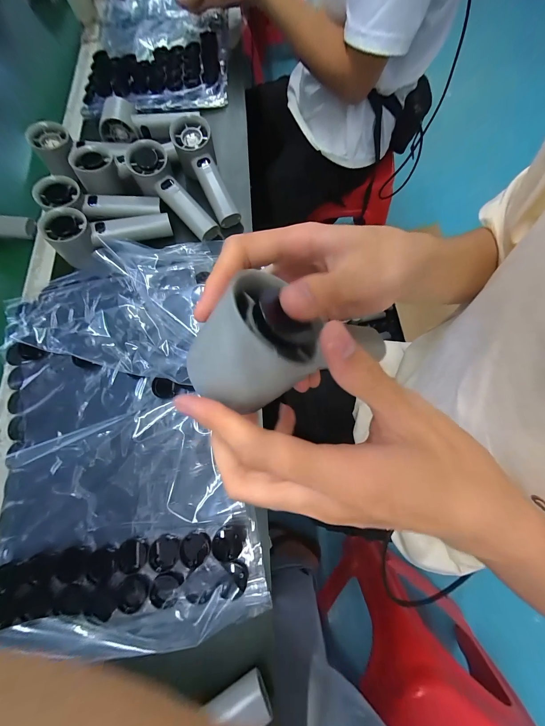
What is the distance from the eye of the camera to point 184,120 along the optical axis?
14.30 inches

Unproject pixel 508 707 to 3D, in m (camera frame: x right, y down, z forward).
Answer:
(0.424, 0.620, 0.459)

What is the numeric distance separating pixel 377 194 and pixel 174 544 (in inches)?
36.97

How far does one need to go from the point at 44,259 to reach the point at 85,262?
76 mm

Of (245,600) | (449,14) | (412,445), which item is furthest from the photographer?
(449,14)

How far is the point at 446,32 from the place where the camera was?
0.486 metres

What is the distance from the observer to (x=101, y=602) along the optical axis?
0.823 feet

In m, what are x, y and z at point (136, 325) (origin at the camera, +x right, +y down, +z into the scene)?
(-0.170, -0.047, 0.321)

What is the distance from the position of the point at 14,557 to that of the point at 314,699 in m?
0.446

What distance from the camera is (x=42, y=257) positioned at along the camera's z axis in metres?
0.384

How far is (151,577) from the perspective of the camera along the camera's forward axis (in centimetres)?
25.4

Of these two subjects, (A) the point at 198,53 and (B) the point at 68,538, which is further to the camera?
(A) the point at 198,53

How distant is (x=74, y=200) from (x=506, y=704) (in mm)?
1109

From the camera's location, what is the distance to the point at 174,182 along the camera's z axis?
36.3 cm

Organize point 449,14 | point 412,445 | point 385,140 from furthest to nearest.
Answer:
point 385,140
point 449,14
point 412,445

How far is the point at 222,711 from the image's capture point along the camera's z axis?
0.698 feet

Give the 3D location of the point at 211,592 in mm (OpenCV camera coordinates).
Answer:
(-60, 226, 252)

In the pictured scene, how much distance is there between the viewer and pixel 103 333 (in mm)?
316

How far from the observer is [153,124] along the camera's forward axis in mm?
409

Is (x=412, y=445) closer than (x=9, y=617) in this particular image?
Yes

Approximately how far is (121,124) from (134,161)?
10.3 centimetres

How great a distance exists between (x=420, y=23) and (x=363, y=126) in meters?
0.159
